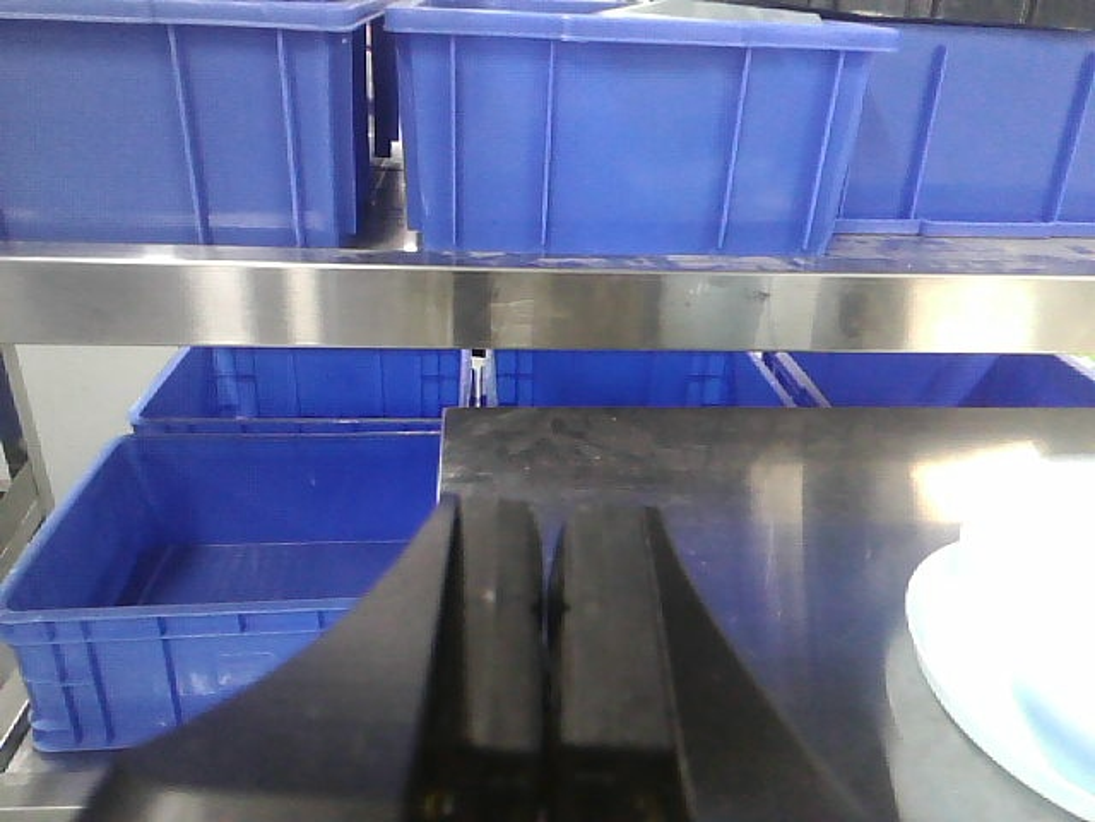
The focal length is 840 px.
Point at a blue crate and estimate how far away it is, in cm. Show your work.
Position in the image: (572, 129)
Edge pixels: (404, 126), (856, 126)
Apparent span = 856 - 404 = 452 px
Physical span ≈ 32.5 cm
Distance from the camera = focal length × physical span / apparent span = 840 × 32.5 / 452 = 60.4 cm
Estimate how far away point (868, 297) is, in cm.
58.7
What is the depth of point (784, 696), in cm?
37.0
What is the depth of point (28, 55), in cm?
52.6
